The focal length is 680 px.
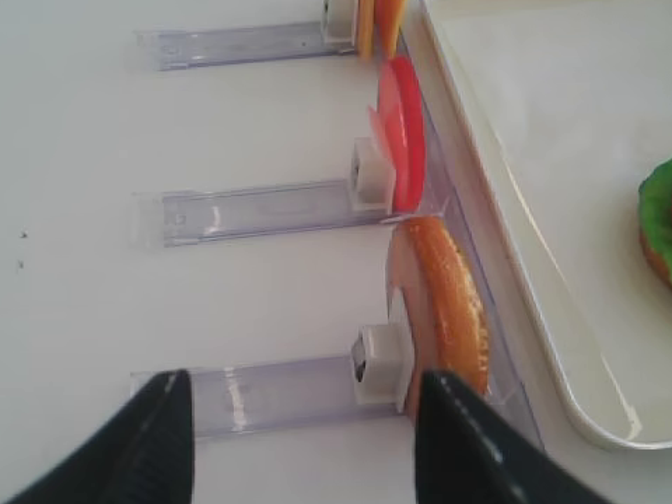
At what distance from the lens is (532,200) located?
0.409m

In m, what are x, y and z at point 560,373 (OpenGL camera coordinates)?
(0.104, -0.056, -0.329)

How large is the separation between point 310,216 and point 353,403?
0.122 m

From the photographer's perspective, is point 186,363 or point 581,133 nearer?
point 186,363

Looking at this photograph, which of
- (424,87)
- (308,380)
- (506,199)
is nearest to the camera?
(308,380)

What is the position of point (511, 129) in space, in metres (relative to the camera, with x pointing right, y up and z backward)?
(0.112, 0.078, -0.443)

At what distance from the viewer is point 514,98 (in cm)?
45.9

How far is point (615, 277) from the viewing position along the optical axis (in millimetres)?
377

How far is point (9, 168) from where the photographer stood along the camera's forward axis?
17.02 inches

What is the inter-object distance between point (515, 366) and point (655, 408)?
0.064 meters

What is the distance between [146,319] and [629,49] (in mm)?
367

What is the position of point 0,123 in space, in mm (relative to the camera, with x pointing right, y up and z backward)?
(-227, 87, -455)

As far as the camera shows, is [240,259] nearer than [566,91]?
Yes

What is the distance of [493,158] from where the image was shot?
0.428 m

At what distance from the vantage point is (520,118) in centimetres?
44.8

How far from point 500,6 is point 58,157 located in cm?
33.4

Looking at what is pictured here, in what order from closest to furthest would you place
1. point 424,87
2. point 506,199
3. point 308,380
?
point 308,380 → point 506,199 → point 424,87

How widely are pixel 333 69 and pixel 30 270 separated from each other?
244mm

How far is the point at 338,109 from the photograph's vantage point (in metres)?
0.465

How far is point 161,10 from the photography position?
52.5 cm

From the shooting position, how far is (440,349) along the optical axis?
25.3cm

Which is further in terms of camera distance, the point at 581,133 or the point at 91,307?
the point at 581,133

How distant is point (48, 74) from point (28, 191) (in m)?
0.108
